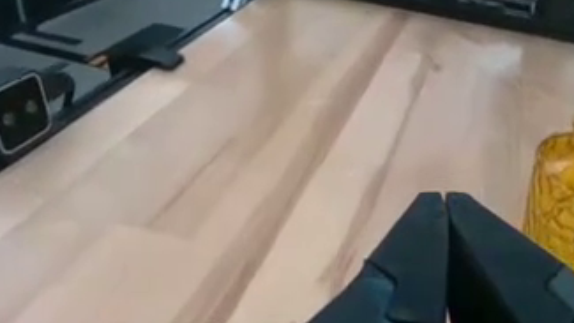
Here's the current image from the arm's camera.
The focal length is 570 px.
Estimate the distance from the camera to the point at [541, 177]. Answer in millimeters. 292 mm
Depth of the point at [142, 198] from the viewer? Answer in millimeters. 381 mm
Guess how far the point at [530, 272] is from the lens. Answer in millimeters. 69 mm
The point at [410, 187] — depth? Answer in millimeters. 395 mm
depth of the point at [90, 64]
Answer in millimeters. 2422 mm
